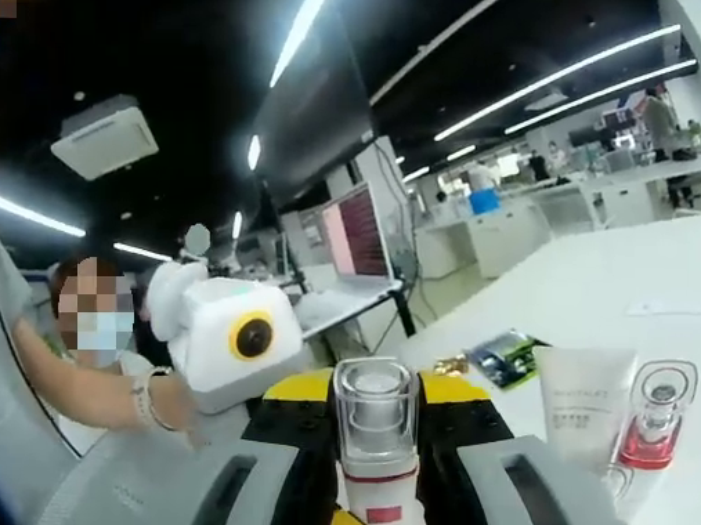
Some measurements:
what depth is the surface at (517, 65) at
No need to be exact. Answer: ~2.9 metres
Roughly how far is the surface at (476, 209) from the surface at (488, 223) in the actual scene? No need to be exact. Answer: ~0.3 metres
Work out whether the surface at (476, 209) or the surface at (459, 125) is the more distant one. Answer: the surface at (459, 125)
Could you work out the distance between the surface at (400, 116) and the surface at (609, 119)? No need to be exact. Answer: ~3.5 metres
